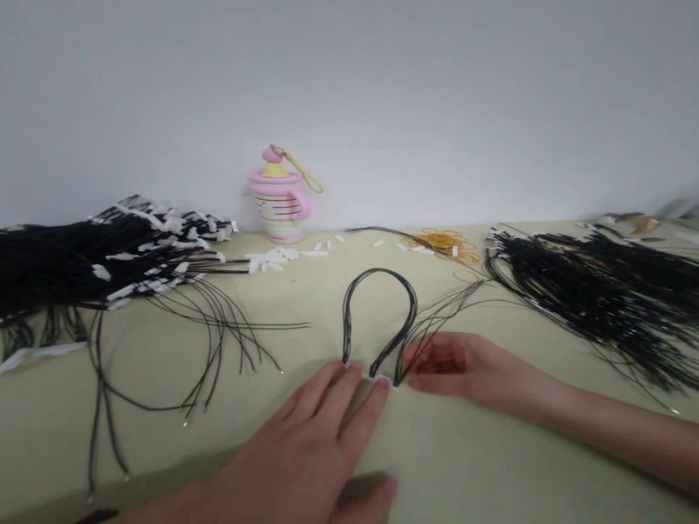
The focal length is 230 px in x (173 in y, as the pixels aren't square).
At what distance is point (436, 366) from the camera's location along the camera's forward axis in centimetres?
22.4

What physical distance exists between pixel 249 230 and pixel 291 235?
0.436 feet

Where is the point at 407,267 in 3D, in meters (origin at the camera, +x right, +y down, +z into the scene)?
(0.108, 0.015, 0.420)

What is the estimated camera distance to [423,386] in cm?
18.4

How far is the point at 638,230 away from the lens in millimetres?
627

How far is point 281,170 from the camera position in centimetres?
41.0

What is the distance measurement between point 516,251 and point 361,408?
0.47 meters

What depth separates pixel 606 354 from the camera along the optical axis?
0.25 m

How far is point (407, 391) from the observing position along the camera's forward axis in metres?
0.21

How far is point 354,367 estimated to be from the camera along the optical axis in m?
0.22

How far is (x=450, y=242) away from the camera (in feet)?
1.73

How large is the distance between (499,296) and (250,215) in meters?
0.54

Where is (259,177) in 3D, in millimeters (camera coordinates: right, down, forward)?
(-153, -193, 403)

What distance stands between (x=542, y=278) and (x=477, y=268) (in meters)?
0.10

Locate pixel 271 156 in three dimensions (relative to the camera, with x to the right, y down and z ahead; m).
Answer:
(-0.126, -0.229, 0.383)

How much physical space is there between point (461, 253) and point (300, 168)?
15.09 inches

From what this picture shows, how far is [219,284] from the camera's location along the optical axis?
35.6 centimetres

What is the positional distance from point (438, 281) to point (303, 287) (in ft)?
0.73
